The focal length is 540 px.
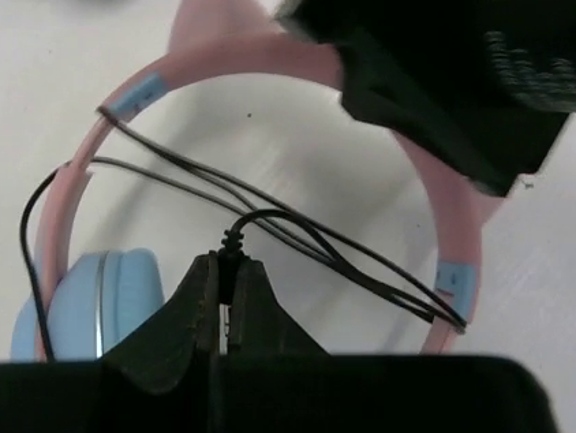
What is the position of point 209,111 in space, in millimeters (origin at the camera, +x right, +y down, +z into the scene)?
(-47, -62, 314)

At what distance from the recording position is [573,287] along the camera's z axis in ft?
1.022

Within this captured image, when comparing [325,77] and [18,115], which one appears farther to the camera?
[18,115]

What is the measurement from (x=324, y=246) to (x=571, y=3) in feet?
0.738

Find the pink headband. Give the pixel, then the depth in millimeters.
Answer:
(227, 63), 206 millimeters

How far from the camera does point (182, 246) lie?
314 millimetres

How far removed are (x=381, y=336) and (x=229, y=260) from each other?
196 millimetres

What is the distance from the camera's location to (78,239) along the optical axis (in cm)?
31.4

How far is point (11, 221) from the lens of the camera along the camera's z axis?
0.316 meters

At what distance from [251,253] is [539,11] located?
0.759 ft

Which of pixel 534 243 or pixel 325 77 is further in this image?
pixel 534 243

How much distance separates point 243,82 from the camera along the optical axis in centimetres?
31.4

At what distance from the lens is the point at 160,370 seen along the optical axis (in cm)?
7.2

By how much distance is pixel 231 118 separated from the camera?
1.030 feet

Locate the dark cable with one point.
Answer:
(270, 212)

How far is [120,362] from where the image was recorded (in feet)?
0.252

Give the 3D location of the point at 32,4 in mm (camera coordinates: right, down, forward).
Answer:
(-158, -130, 316)

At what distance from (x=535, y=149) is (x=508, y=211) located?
0.568ft

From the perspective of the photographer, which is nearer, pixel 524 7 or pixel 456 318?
pixel 524 7
